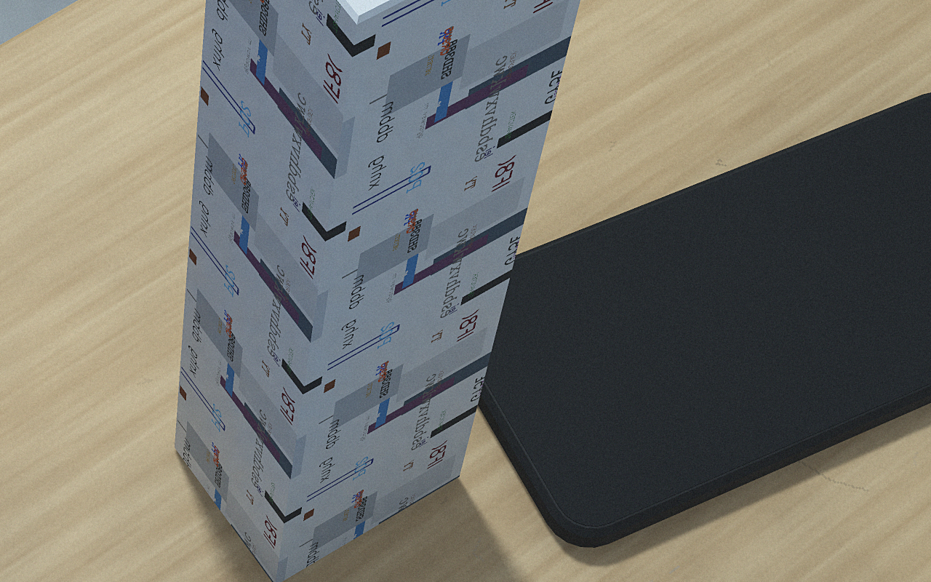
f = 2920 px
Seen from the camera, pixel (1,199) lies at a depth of 67.3 centimetres.
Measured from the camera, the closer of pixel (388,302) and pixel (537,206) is pixel (388,302).
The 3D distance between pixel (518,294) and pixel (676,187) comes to 5.5 centimetres.
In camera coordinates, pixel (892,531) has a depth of 65.6 centimetres.
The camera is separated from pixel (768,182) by 69.0 centimetres.
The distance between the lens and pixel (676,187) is 69.6 centimetres.
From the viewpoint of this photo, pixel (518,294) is 66.6 centimetres away.
